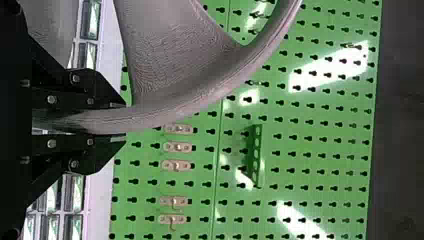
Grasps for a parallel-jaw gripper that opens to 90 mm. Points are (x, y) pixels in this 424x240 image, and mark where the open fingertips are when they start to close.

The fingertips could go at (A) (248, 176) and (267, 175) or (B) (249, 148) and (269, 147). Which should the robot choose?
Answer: B

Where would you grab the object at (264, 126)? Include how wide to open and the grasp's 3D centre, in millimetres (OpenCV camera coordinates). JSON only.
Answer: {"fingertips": [[247, 142], [268, 165]], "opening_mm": 85, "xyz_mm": [123, 86, 585]}

